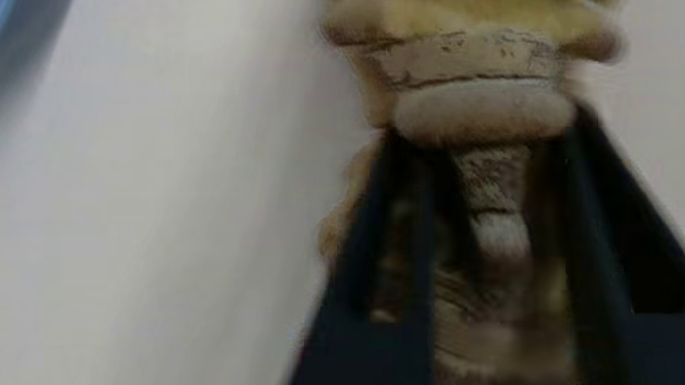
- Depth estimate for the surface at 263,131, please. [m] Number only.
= 0.188
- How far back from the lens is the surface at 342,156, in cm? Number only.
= 19.3
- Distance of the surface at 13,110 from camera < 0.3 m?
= yep
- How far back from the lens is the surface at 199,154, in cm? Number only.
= 18.9
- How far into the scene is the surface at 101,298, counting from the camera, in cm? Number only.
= 19.9
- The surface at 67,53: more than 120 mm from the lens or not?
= yep
